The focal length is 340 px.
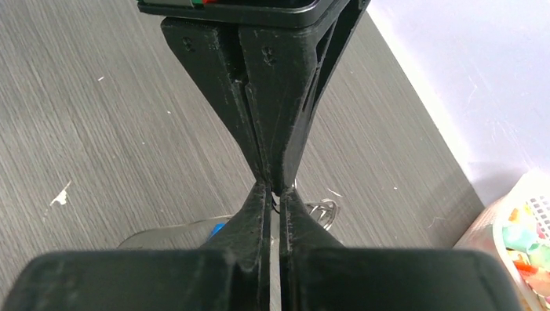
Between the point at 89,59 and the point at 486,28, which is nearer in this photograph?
the point at 89,59

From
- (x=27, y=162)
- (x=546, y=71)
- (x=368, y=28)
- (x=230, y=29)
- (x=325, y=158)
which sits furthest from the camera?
(x=368, y=28)

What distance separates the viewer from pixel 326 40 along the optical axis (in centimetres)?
10.7

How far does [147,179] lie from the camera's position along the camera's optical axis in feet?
1.03

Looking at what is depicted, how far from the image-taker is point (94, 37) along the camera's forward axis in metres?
0.34

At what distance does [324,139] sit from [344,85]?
0.12 m

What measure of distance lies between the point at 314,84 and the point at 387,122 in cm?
45.6

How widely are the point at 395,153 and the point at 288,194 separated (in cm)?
44.5

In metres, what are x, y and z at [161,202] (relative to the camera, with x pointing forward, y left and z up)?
(0.313, 0.104, -0.043)

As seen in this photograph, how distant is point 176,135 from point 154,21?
5.69 inches

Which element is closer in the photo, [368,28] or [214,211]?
[214,211]

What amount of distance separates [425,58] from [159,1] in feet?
2.15

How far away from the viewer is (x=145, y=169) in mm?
317

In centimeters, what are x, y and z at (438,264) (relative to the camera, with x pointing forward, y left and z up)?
(3.4, -1.7, -1.1)

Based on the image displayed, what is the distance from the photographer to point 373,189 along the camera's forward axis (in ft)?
1.55

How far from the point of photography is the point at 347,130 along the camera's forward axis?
49.4 centimetres

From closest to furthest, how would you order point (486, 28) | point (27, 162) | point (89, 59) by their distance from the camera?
point (27, 162) < point (89, 59) < point (486, 28)

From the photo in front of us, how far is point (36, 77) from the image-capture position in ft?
0.98

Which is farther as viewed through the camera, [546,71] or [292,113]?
[546,71]

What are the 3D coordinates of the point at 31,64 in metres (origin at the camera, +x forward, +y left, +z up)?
(0.301, 0.214, 0.080)

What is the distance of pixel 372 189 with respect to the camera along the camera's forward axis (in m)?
0.47

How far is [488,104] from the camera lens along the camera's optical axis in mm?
593

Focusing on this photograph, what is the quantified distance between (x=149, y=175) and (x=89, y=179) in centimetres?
5.0
